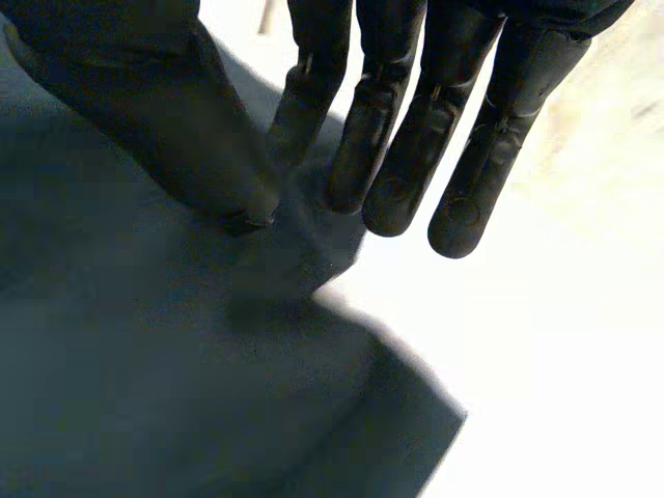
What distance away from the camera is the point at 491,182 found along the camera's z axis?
0.119 metres

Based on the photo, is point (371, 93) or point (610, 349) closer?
point (371, 93)

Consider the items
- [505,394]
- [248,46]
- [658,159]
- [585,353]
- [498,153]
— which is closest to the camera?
[498,153]

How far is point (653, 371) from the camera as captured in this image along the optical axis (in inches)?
11.50

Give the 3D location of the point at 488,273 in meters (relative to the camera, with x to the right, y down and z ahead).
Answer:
(0.125, 0.022, 0.319)

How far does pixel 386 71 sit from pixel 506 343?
188 millimetres

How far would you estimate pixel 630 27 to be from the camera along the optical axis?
16.78 inches

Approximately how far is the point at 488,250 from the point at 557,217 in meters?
0.208

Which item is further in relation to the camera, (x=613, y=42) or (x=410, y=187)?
(x=613, y=42)

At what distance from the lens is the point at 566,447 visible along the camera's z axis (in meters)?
0.197

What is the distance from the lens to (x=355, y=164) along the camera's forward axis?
0.450 ft

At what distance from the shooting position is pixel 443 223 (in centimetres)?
12.1

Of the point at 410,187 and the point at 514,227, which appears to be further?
the point at 514,227

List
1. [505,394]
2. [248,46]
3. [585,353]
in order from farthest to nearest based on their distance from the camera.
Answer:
[248,46] → [585,353] → [505,394]

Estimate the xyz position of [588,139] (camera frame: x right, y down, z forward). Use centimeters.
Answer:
(29.9, -12.2, 46.6)

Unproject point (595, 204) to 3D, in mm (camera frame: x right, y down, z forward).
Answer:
(310, -47, 471)

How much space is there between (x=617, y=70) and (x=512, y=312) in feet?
1.114

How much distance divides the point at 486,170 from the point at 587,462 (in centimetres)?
16.6

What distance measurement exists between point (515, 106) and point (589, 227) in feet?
1.463

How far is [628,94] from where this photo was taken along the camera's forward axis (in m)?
0.435

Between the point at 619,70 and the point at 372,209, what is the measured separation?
467mm

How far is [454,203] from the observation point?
12.0cm

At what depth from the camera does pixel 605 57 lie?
1.456 ft
